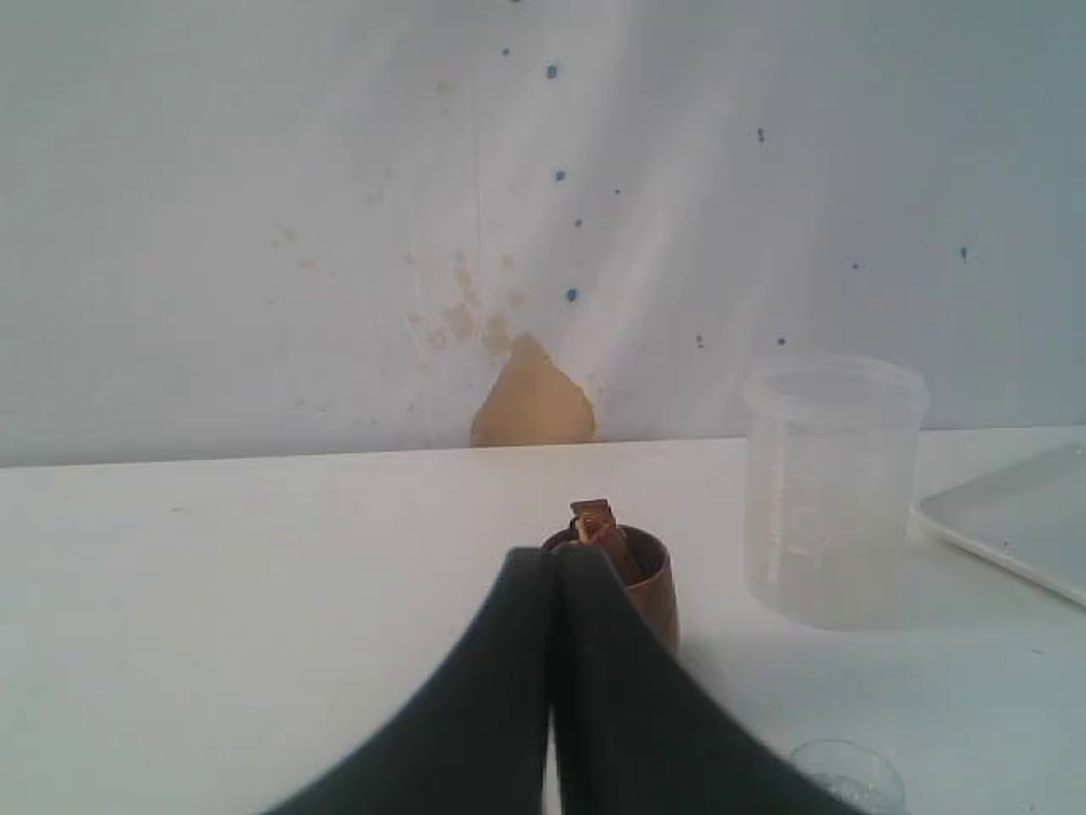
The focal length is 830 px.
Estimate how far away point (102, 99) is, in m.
0.661
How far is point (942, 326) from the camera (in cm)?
74.6
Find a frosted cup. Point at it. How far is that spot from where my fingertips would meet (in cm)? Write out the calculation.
Where the fingertips would meet: at (552, 594), depth ~ 12.0 cm
Frosted cup: at (835, 428), depth ~ 44.8 cm
Ahead = object depth - fingertip depth = 44.8 - 12.0 = 32.8 cm
Right of the fingertips ~ 15.6 cm
Down from the fingertips ~ -0.1 cm
Straight-line distance = sqrt(ahead**2 + right**2 + down**2) = sqrt(32.8**2 + 15.6**2 + (-0.1)**2) = 36.3 cm
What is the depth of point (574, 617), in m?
0.094
